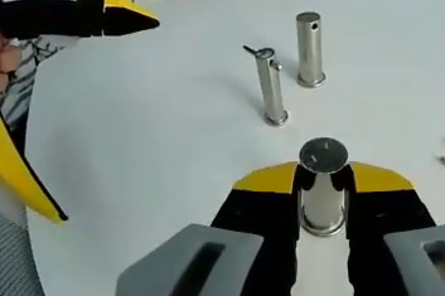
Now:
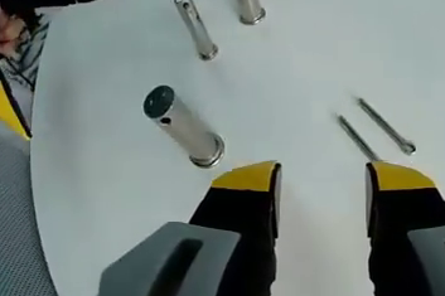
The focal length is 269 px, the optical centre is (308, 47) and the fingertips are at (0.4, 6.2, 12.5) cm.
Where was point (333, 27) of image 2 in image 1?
[397, 82]
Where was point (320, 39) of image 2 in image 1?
[391, 95]
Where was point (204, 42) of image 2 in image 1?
[276, 106]
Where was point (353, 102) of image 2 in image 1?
out of view
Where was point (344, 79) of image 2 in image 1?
[430, 126]
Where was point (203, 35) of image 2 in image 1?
[277, 98]
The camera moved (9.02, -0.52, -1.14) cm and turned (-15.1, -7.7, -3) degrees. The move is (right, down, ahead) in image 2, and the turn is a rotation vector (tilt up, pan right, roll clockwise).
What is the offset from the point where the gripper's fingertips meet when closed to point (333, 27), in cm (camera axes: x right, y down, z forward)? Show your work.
In image 1: (397, 82)
Lens distortion: small
With the camera's turn undone = (397, 82) rotated by (15.1, 7.7, 3) degrees = (439, 16)
Parallax in x = 439 - 333 = 106 px
Pixels from centre = 439 - 308 = 131 px
Depth = (focal length * move right - pixels from centre * move ahead) / parallax = (269 * 9.02 - 131 * (-1.14)) / 106 = (2426.38 - (-149.34)) / 106 = 2575.72 / 106 = 24.3 cm
Right of the camera = (x - centre x) * depth / focal length = (333 - 308) * 24.3 / 269 = 2.3 cm
Down from the camera = (y - centre y) * depth / focal length = (27 - 47) * 24.3 / 269 = -1.8 cm
From the fingertips = (right, down, depth) - fingertips = (2.3, -1.8, 24.3) - (0.4, 6.2, 12.5) = (1.9, -8.0, 11.8) cm
Between the fingers? no
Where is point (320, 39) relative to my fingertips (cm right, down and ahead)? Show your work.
In image 1: (391, 95)
Lens distortion: small
With the camera's turn undone = (391, 95) rotated by (15.1, 7.7, 3) degrees = (430, 30)
Parallax in x = 430 - 320 = 110 px
Pixels from centre = 430 - 308 = 122 px
Depth = (focal length * move right - pixels from centre * move ahead) / parallax = (269 * 9.02 - 122 * (-1.14)) / 110 = (2426.38 - (-139.08)) / 110 = 2565.46 / 110 = 23.3 cm
Right of the camera = (x - centre x) * depth / focal length = (320 - 308) * 23.3 / 269 = 1.0 cm
Down from the camera = (y - centre y) * depth / focal length = (39 - 47) * 23.3 / 269 = -0.7 cm
From the fingertips = (right, down, depth) - fingertips = (1.0, -0.7, 23.3) - (0.4, 6.2, 12.5) = (0.6, -6.9, 10.8) cm
Between the fingers? no
